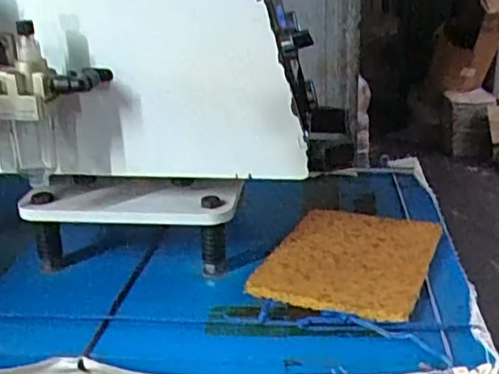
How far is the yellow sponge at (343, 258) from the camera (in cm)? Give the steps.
Opposite edges: (256, 268), (419, 296)
Actual span ≈ 15.2 cm
Span in pixels = √((419 − 256)² + (296 − 268)²) = 165 px
Focal length ≈ 630 px
Distance from the camera = focal length × actual span ÷ span in pixels = 630 × 15.2 ÷ 165 = 58.0 cm
